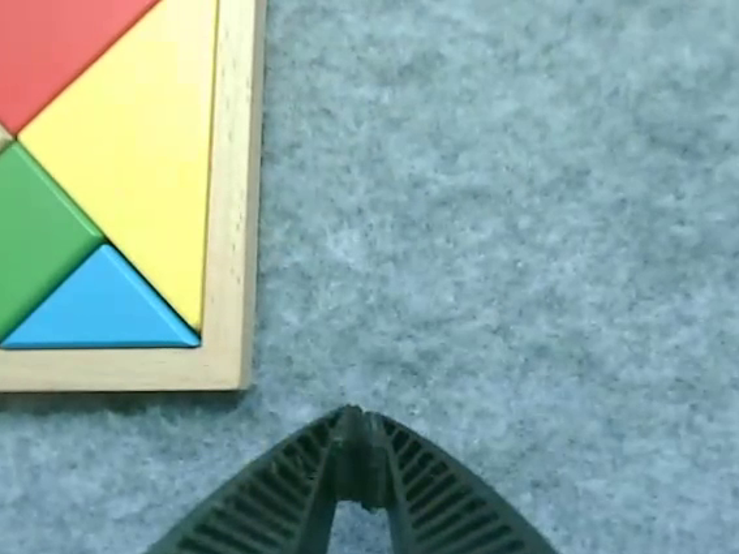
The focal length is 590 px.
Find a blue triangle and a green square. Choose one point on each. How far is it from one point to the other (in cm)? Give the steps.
Blue triangle: at (103, 306), depth ≈ 13.6 cm
Green square: at (30, 235), depth ≈ 13.9 cm
Difference across the image ≈ 2.5 cm
Depth difference = 13.9 - 13.6 = 0.3 cm
Total distance = sqrt(difference across the image^2 + depth difference^2) = sqrt(2.5^2 + 0.3^2) = 2.5 cm
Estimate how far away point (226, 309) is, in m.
0.134
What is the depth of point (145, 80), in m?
0.143
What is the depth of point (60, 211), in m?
0.139
